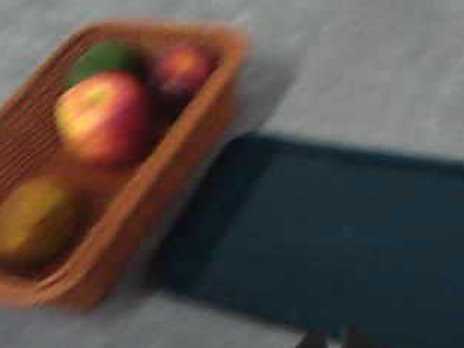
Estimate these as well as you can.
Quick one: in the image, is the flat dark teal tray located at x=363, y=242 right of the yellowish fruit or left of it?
right

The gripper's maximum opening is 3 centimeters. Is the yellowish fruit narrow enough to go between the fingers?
no

